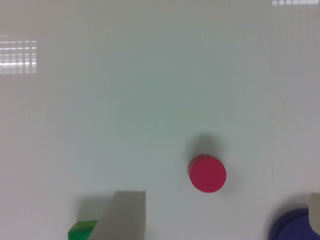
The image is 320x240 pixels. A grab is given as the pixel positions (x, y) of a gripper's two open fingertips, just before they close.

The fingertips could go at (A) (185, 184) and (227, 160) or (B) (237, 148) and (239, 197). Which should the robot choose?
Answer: A

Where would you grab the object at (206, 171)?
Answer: [[182, 186], [230, 156]]

